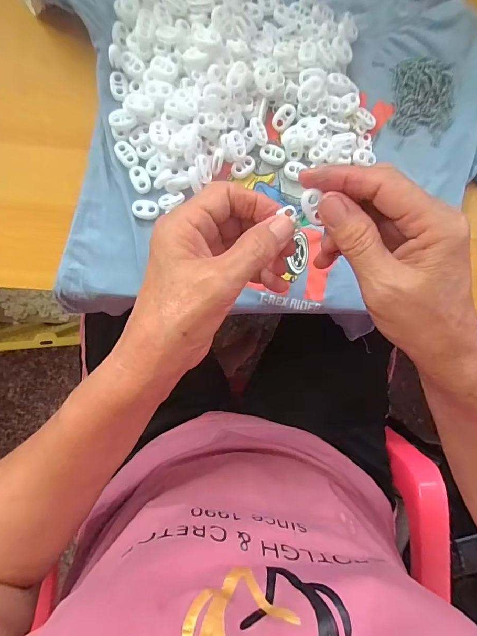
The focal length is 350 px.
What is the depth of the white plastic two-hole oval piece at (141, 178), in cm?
29.5
